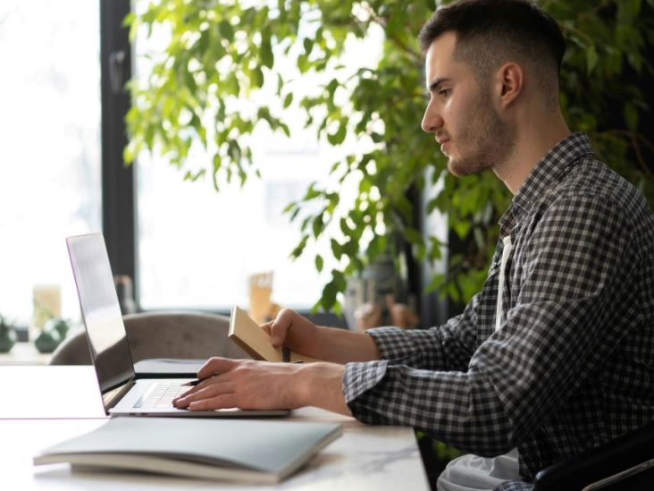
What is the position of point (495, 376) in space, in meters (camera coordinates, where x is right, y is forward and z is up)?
(0.20, 1.22, -0.15)

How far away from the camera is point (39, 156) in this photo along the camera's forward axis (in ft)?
12.0

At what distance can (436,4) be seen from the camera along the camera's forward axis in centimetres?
234

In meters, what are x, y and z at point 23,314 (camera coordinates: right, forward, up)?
(-1.08, 3.69, -0.24)

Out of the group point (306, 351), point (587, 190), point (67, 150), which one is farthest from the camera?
point (67, 150)

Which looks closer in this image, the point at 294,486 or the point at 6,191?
the point at 294,486

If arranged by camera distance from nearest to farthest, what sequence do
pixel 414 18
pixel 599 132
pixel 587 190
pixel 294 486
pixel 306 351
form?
pixel 294 486 → pixel 587 190 → pixel 306 351 → pixel 414 18 → pixel 599 132

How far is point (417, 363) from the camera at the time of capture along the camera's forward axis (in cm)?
171

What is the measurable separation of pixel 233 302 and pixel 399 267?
26.9 inches

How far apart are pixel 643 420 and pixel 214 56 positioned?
4.80 ft

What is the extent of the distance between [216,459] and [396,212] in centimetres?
215

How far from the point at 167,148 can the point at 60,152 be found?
91 cm

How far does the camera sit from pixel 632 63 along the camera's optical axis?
7.85ft

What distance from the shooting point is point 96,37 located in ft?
11.9

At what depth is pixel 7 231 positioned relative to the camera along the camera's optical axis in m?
3.68

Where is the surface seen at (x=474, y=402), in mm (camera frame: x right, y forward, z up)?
(173, 1214, -183)

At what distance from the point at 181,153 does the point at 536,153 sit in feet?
4.74

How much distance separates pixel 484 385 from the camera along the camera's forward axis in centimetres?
122

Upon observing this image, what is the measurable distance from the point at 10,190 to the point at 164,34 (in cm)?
78

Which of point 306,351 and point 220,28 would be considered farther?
point 220,28

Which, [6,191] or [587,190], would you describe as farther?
[6,191]

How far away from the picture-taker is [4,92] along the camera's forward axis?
3650 mm

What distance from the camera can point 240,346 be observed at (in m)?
1.49
